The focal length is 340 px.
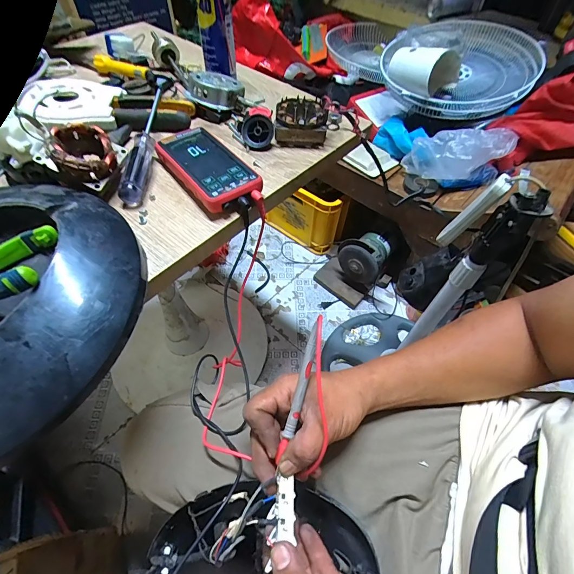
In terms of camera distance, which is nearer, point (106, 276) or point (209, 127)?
point (106, 276)

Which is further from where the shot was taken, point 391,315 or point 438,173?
point 391,315

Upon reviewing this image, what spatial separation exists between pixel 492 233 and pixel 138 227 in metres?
0.503

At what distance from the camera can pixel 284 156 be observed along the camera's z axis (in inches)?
18.34

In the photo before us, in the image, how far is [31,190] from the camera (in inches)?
13.82

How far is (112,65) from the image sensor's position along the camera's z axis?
558 mm

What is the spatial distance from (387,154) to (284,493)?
3.235ft

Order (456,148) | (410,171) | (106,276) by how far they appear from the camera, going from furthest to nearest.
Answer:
(410,171)
(456,148)
(106,276)

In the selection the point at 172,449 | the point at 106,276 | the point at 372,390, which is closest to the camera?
the point at 106,276

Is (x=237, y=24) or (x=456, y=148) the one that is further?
(x=237, y=24)

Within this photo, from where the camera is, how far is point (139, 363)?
102.1 centimetres

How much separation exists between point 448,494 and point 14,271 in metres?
0.428

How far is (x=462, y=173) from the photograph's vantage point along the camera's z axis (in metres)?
0.917

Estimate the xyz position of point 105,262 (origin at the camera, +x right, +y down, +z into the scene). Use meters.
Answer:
(-0.167, -0.022, 0.313)

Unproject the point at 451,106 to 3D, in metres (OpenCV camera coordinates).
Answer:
(0.436, -0.480, 0.901)

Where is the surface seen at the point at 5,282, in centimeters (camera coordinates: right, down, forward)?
(-22.2, -0.4, 26.7)

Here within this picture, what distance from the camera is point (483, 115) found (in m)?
0.932

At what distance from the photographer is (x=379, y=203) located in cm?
104.5

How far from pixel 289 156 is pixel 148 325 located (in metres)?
0.799

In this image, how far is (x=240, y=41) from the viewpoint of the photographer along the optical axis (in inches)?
44.01

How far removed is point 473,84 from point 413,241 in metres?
0.466

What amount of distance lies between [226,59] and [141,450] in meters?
0.579

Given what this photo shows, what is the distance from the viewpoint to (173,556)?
0.333 meters
